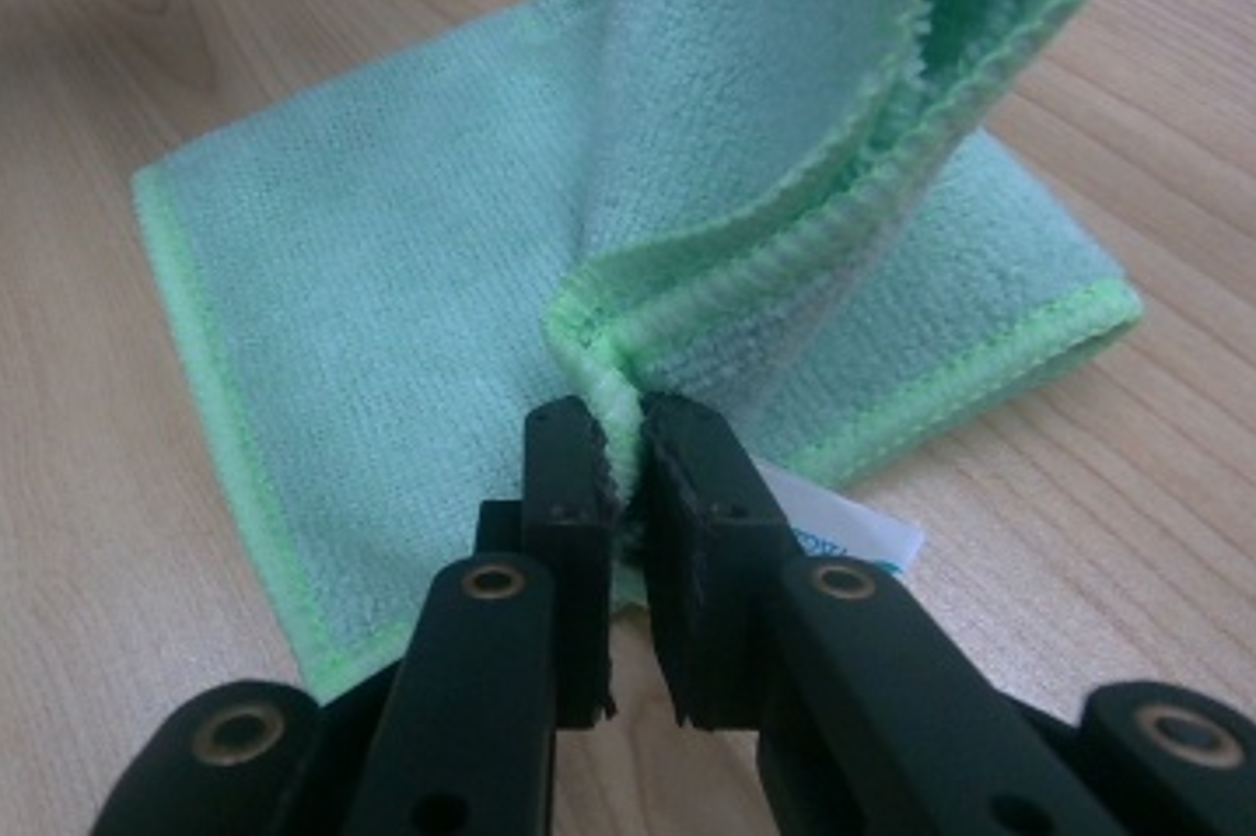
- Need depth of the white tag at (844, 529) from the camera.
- 94 millimeters
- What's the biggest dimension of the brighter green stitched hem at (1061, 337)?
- 49 millimeters
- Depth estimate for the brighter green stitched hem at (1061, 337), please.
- 94 millimeters
